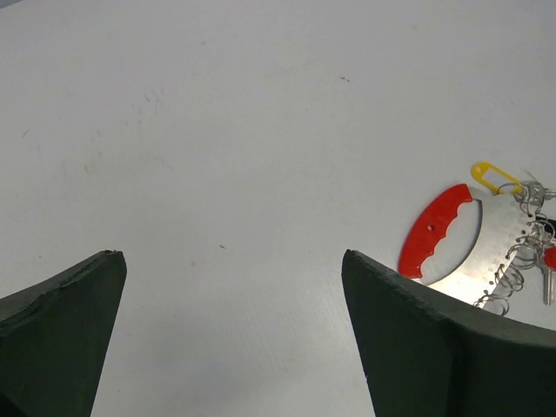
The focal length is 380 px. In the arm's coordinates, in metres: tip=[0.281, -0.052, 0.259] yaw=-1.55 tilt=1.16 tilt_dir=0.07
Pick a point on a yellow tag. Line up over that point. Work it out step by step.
Yellow tag: at (482, 167)
Where the gripper would land: (263, 297)
Gap right in the picture ~ 0.224 m
Gap up in the picture ~ 0.124 m
Picture right, in the arm's axes = (cos(yaw), sin(yaw)) = (cos(-1.55), sin(-1.55)) = (0.021, -1.000)
Picture up, in the arm's axes = (-sin(yaw), cos(yaw)) = (1.000, 0.021)
Move = gap right * picture right + gap up * picture up = 0.224 * (0.021, -1.000) + 0.124 * (1.000, 0.021) = (0.129, -0.221) m
Goal = tip + move = (0.281, -0.052) + (0.129, -0.221) = (0.410, -0.273) m
Distance to move = sqrt(0.129**2 + (-0.221)**2) = 0.256 m
Lined up already (within 0.02 m)? 0.256 >= 0.02, so no
